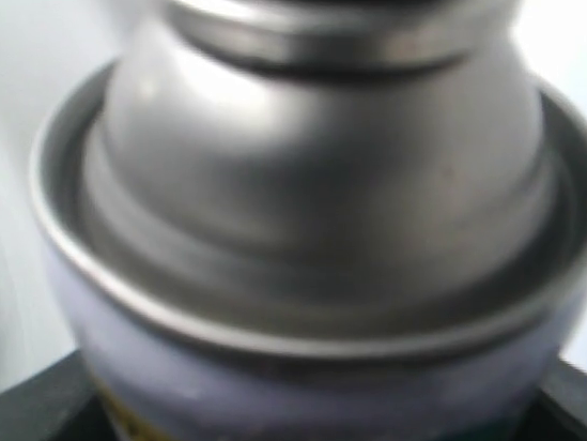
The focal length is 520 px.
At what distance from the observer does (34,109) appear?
638 mm

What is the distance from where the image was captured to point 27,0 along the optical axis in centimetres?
58.3

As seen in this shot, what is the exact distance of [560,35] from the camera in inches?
8.71

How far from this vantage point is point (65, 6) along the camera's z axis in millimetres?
592

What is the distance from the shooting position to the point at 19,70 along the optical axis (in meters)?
0.616

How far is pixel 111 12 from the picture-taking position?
0.601 metres

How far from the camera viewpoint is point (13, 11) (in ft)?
1.924
